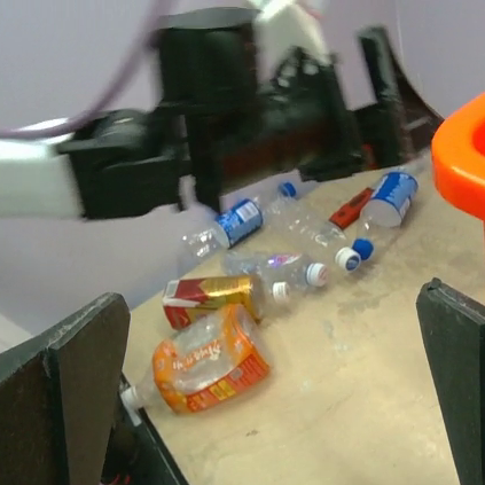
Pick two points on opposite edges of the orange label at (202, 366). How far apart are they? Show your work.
Real size ≈ 13.9 cm
Opposite edges: (160, 391), (254, 337)
Apparent size = sqrt((254 - 160)^2 + (391 - 337)^2) = 108 px
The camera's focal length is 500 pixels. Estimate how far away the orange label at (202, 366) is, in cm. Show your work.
Depth = focal length * real size / apparent size = 500 * 13.9 / 108 = 64.4 cm
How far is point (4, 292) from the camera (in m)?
0.719
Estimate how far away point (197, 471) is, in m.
0.590
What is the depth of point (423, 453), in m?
0.543
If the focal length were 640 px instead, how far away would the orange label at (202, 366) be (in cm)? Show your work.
Depth = focal length * real size / apparent size = 640 * 13.9 / 108 = 82.4 cm
